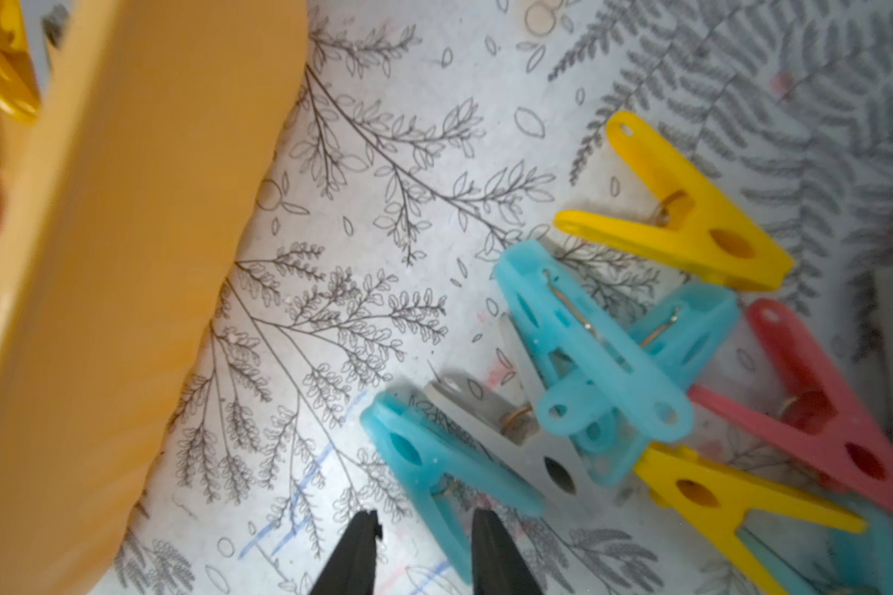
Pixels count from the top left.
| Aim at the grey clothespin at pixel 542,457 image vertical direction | Up |
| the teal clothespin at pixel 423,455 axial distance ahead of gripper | 0.015 m |
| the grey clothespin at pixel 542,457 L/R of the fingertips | Right |
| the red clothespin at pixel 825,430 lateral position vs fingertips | Right 0.097 m |
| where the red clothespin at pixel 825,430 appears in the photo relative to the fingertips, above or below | Above |
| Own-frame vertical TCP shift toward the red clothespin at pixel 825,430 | Up |
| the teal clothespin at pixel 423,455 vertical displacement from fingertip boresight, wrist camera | Up 0.009 m |
